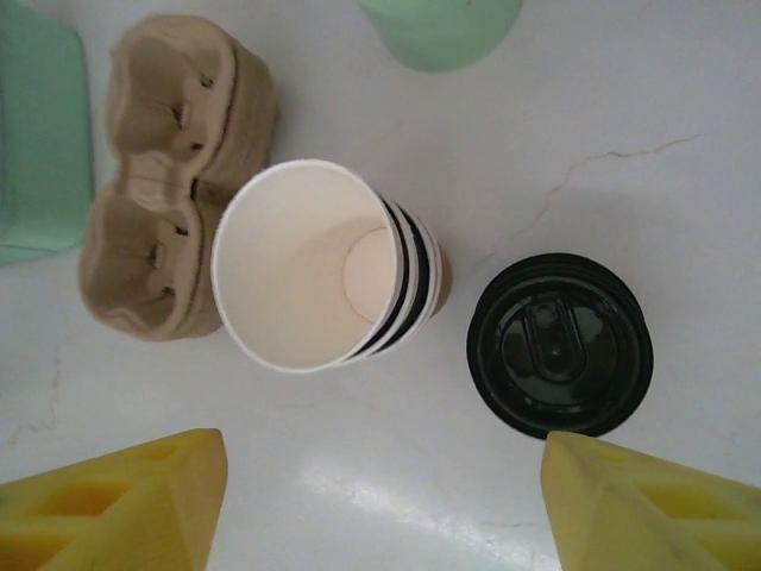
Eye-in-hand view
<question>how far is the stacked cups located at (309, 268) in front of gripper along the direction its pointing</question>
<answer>About 17 centimeters.</answer>
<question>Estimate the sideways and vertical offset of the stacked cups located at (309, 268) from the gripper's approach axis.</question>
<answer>4 centimeters left, 4 centimeters down.</answer>
